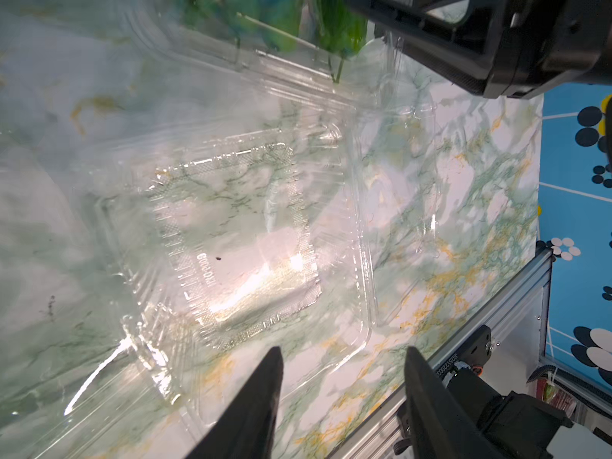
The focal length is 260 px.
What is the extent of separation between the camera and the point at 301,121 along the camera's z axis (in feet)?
0.637

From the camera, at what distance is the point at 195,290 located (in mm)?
194

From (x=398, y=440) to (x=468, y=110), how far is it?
0.407m

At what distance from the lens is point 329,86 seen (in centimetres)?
19.6

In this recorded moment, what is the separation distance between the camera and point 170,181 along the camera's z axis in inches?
6.73

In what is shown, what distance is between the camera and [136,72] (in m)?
0.150

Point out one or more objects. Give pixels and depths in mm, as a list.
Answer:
- empty container (236, 238): 197 mm

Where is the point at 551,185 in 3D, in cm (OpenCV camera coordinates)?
(44.5, -7.4, 41.1)

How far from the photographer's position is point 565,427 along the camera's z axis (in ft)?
0.820

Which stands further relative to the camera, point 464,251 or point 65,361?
point 464,251

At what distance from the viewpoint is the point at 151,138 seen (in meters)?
0.161

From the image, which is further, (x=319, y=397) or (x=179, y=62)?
(x=319, y=397)

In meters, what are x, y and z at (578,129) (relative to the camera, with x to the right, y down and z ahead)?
(0.430, -0.148, 0.349)

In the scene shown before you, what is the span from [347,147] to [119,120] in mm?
153

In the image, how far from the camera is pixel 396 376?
32.6 cm

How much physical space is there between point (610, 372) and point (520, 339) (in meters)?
0.194

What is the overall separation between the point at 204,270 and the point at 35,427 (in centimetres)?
12.0

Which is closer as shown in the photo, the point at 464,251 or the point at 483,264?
the point at 464,251
